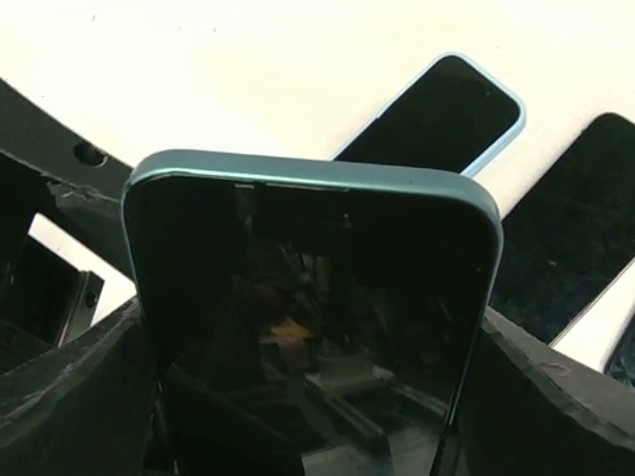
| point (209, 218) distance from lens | 4.5in |
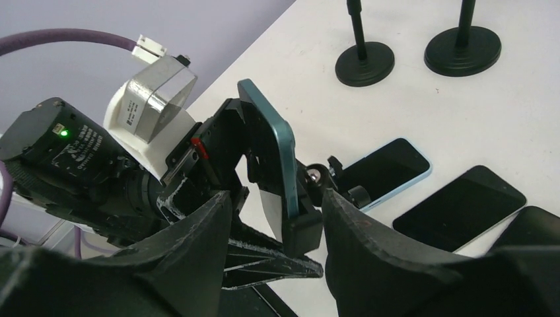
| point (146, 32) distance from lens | 25.4in |
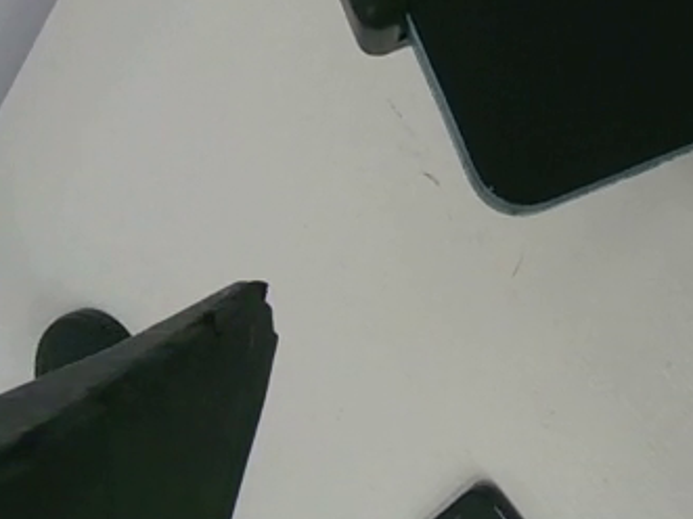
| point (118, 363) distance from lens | 4.4in |
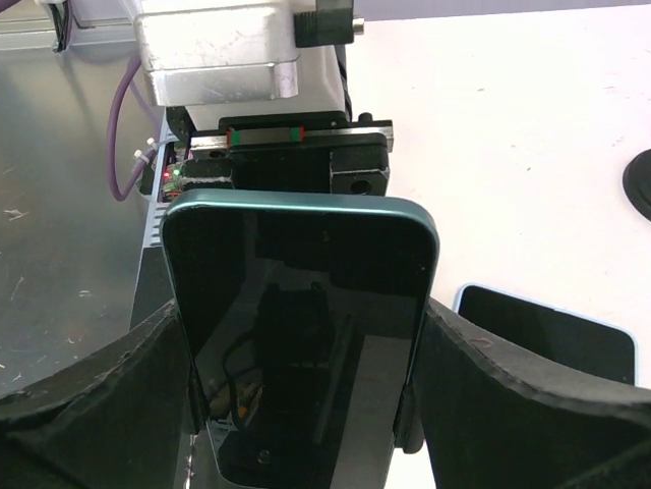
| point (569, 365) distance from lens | 14.7in |
